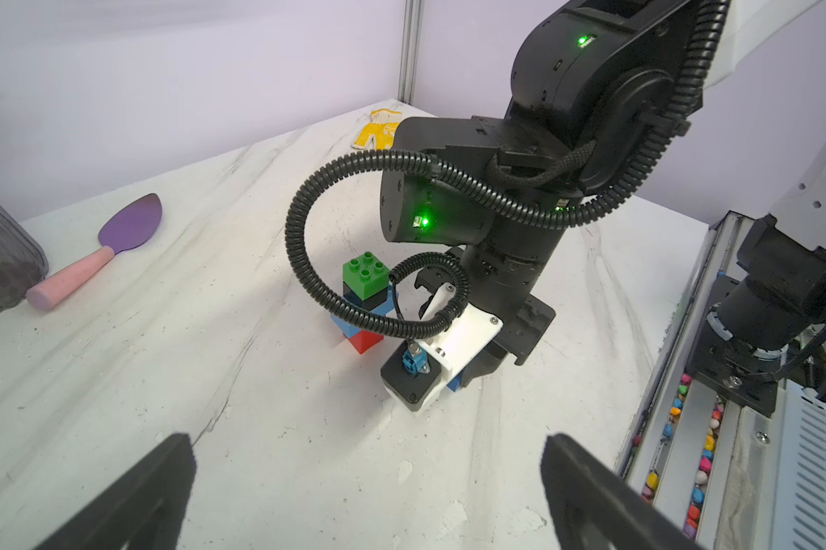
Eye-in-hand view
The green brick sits 227 mm from the gripper's fingertips.
